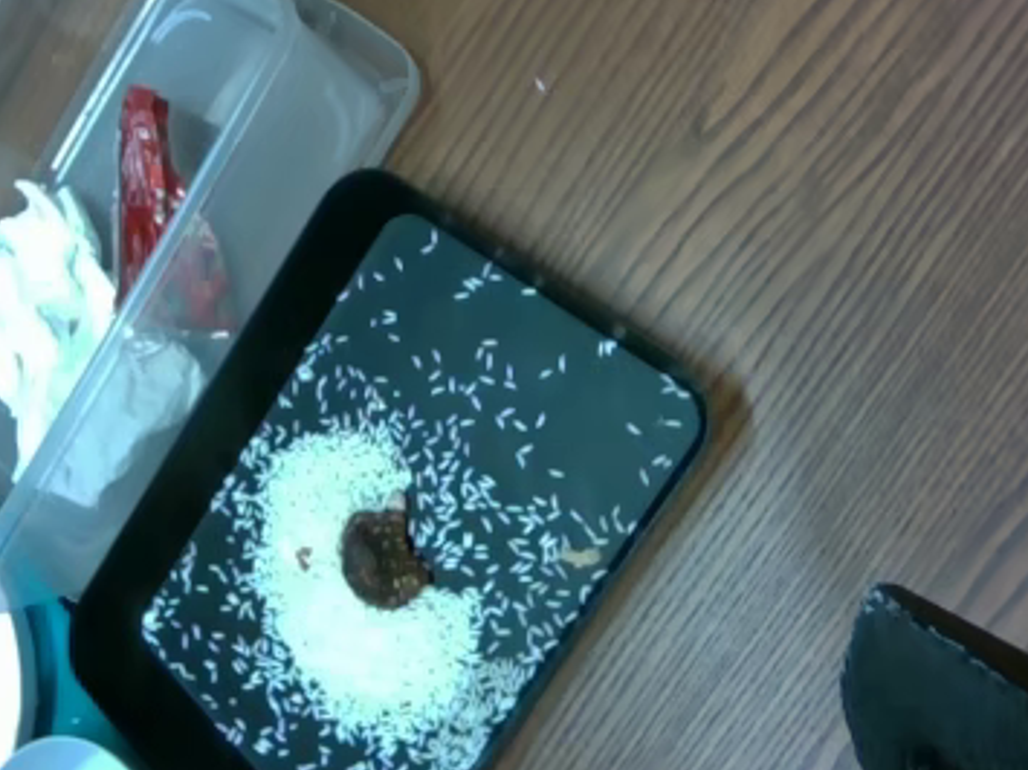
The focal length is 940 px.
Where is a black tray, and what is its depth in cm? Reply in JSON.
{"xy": [600, 398], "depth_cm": 37.8}
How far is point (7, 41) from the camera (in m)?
0.47
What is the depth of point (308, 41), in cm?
37.1
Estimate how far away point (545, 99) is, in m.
0.41
